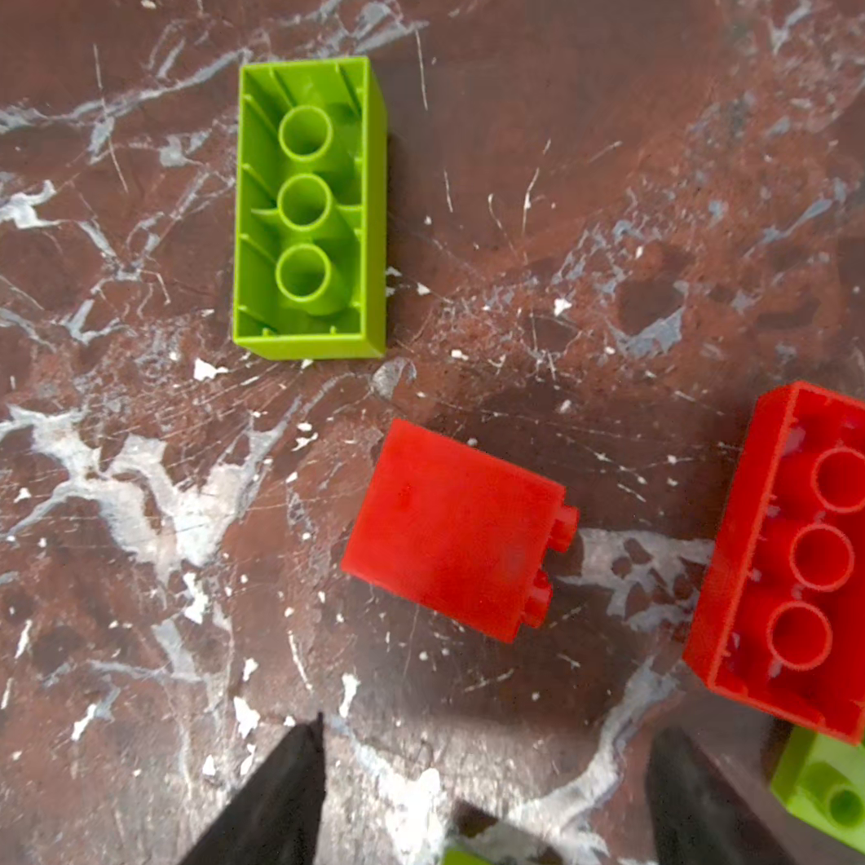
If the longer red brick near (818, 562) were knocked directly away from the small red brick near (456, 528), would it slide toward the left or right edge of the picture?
right
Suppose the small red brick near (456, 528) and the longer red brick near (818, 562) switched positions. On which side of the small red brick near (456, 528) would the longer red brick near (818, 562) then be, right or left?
left
